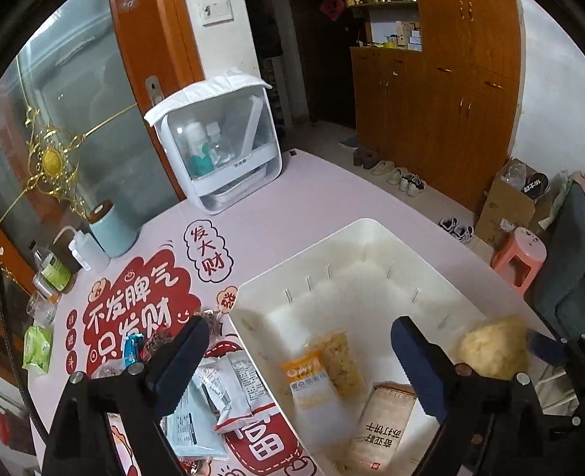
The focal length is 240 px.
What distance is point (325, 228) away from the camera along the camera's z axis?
1.555 ft

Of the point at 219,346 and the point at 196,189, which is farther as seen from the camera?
the point at 196,189

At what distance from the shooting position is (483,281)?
12.58 inches

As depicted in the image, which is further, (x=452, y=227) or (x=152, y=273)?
(x=452, y=227)

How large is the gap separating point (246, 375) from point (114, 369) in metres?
0.23

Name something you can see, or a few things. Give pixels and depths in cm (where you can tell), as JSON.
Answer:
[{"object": "oat bar", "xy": [310, 383], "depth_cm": 22.2}, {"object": "glass door", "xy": [84, 117]}, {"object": "pink worktop", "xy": [299, 199], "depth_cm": 55.5}]

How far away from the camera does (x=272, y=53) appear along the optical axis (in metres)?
2.26

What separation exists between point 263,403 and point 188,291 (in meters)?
0.26

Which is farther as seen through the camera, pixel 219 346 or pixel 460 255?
pixel 460 255

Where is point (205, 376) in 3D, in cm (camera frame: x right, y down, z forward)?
(-10.9, 16.8, 24.7)

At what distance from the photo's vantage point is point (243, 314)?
317 mm

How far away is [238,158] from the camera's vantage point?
1.683 feet

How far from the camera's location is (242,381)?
0.794 ft

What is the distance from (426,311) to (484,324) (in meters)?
0.10

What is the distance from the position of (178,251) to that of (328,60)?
2853mm

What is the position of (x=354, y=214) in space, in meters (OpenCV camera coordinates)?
(0.129, -0.049, 0.488)

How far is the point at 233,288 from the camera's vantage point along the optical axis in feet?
1.33

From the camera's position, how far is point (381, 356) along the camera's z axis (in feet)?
0.91
